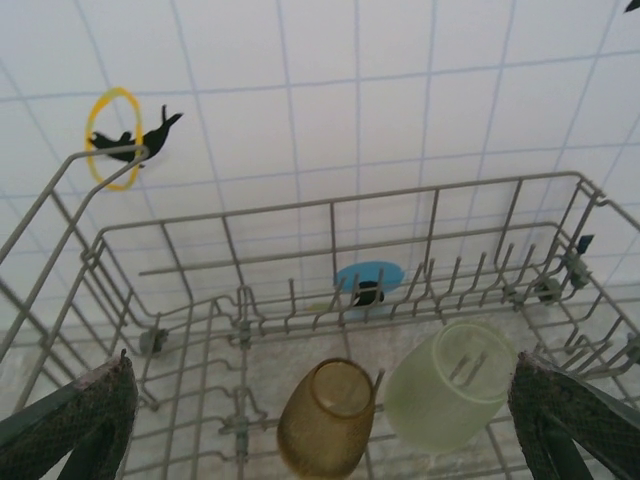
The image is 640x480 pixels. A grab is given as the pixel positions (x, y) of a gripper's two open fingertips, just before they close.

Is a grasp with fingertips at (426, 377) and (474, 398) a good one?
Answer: No

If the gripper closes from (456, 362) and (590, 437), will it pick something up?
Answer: No

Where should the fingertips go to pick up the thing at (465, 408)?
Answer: [[399, 349], [517, 391]]

